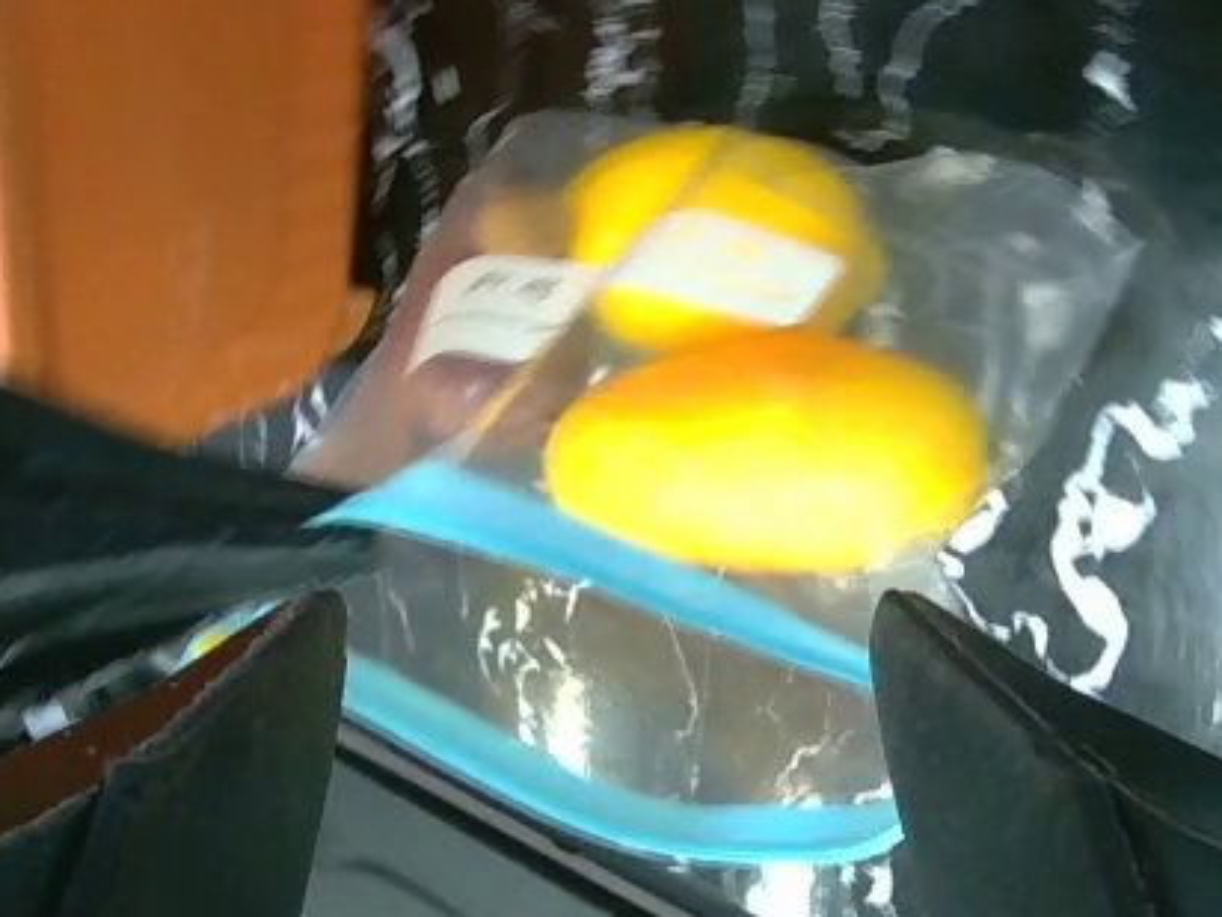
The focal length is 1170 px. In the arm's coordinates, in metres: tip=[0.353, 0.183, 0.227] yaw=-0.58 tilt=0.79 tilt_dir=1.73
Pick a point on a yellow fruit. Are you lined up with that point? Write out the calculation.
Yellow fruit: pixel (769, 452)
Spot straight below the gripper: (1057, 323)
Gap right in the picture ≈ -0.026 m
Gap up in the picture ≈ -0.009 m
Picture right, in the arm's axes = (cos(yaw), sin(yaw)) = (cos(-0.58), sin(-0.58)) = (0.836, -0.548)
Picture up, in the arm's axes = (-sin(yaw), cos(yaw)) = (0.548, 0.836)
Move = gap right × picture right + gap up × picture up = -0.026 × (0.836, -0.548) + (-0.009) × (0.548, 0.836) = (-0.027, 0.007) m
New position = tip + move = (0.353, 0.183) + (-0.027, 0.007) = (0.326, 0.190) m
Distance to move = √((-0.027)² + 0.007²) = 0.028 m
Lined up (within 0.02 m)? 0.028 ≥ 0.02, so no
